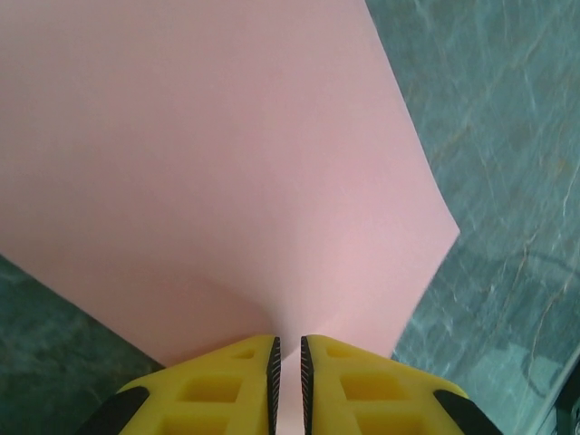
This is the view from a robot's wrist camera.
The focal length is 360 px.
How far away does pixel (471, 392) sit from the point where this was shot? Around 17.6 cm.
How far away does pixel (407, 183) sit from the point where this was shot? Around 11.6 cm.
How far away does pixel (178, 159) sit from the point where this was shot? Around 7.2 cm.
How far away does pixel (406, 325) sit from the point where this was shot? Around 13.1 cm.
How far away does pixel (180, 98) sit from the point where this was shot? Around 7.0 cm.
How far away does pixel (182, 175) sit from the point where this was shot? Around 7.3 cm.
